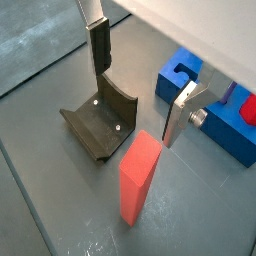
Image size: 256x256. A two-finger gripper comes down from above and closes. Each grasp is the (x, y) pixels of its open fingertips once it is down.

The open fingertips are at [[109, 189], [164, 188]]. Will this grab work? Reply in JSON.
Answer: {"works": true}

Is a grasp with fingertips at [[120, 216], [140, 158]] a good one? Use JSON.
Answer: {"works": false, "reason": "finger_hits_object"}

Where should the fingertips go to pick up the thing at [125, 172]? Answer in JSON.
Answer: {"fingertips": [[121, 157], [157, 190]]}

